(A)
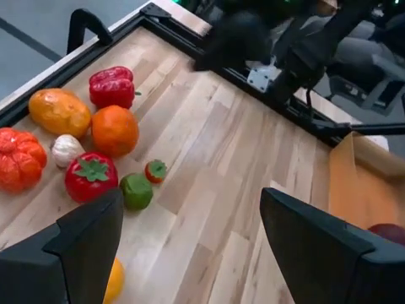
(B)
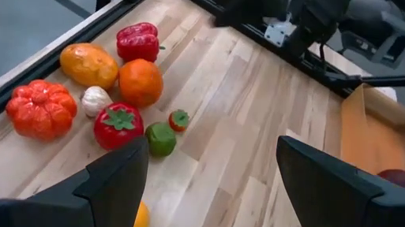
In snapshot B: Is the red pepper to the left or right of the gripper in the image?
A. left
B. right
A
